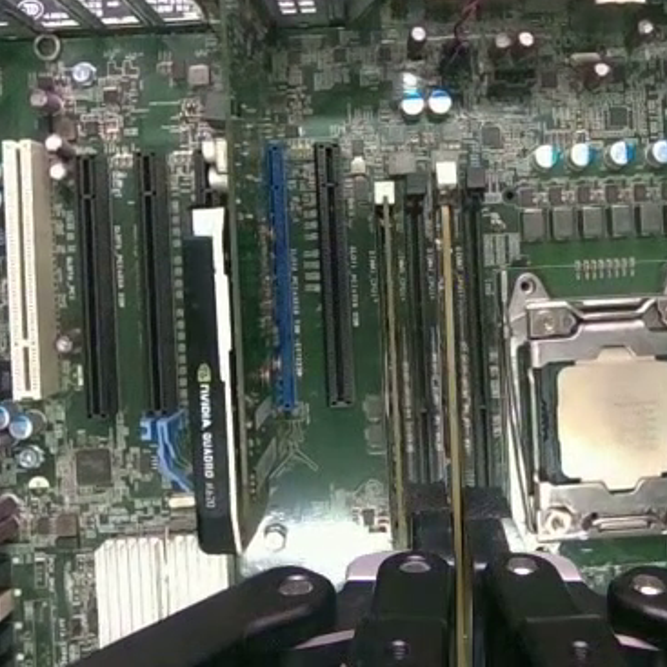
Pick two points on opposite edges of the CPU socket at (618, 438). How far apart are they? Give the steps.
Real size ≈ 8.3 cm
Opposite edges: (612, 296), (623, 534)
Apparent size = √((623 - 612)² + (534 - 296)²) = 238 px
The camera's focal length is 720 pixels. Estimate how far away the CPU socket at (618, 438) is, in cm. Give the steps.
Depth = focal length × real size / apparent size = 720 × 8.3 / 238 = 25.1 cm
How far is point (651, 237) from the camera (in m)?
0.257
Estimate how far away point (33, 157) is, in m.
0.237
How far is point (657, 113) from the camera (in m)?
0.258
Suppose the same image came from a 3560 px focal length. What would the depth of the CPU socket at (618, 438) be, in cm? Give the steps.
Depth = focal length × real size / apparent size = 3560 × 8.3 / 238 = 124.2 cm
